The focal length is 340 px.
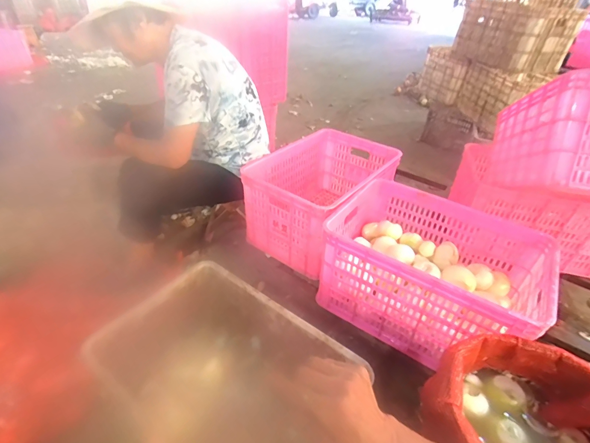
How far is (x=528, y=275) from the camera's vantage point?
3.024 ft

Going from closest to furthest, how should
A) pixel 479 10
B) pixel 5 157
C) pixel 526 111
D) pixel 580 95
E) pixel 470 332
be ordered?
pixel 470 332
pixel 580 95
pixel 526 111
pixel 5 157
pixel 479 10

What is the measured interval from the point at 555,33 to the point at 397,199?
127.5 cm

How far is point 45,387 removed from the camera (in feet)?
2.532

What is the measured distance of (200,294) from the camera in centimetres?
90.6

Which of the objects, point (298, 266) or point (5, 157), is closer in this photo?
point (298, 266)

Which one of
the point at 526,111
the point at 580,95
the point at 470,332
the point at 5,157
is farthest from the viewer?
the point at 5,157

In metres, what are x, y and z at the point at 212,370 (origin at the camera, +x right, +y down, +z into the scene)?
(-0.218, 0.394, 0.888)

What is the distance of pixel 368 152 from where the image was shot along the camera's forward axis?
4.145 ft

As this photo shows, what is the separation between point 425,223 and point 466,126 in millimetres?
1180

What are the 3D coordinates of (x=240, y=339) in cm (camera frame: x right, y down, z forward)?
(-14.9, 32.1, 91.5)

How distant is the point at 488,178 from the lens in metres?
1.305

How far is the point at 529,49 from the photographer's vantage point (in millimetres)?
1538

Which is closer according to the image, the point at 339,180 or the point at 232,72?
the point at 232,72

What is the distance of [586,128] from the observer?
0.800 m

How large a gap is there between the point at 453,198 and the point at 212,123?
38.52 inches

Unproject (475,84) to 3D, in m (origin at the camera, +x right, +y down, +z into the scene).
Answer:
(0.900, -0.682, 1.675)

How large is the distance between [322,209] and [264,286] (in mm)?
396

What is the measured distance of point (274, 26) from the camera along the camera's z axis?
1.609 metres

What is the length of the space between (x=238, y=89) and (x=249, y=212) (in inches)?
15.07

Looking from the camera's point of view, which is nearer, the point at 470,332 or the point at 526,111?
the point at 470,332

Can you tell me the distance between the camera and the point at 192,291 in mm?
900

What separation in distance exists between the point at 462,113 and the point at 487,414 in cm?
160.2
